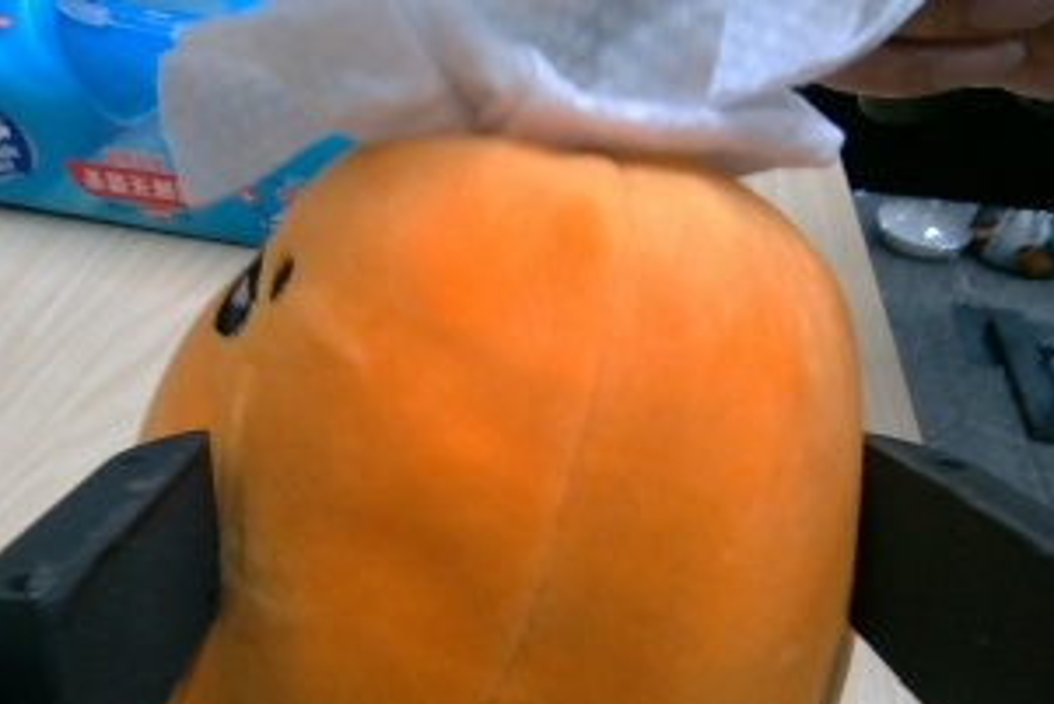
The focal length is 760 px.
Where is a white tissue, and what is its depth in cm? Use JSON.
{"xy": [600, 75], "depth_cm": 8.4}
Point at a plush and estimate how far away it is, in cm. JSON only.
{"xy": [512, 376], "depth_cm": 7.0}
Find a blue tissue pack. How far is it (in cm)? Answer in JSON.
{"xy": [40, 68], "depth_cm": 27.1}
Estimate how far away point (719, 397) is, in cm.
7.2
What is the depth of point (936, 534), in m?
0.08
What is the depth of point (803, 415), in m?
0.08
